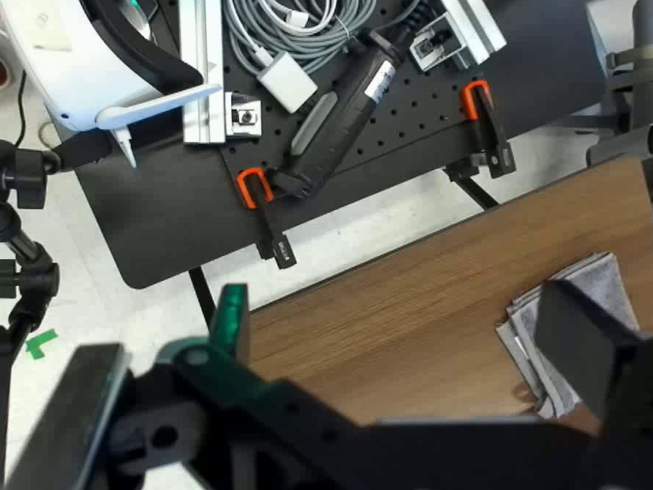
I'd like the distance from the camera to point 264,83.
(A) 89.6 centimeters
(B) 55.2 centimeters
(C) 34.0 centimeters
(B)
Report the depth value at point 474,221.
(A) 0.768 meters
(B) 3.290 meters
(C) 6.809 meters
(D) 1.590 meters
(A)
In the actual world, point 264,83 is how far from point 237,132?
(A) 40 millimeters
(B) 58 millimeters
(B)
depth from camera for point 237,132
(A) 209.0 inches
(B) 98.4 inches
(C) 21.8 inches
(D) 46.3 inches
(C)
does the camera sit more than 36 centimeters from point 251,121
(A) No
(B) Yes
(B)
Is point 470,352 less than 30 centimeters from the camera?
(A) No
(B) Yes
(A)
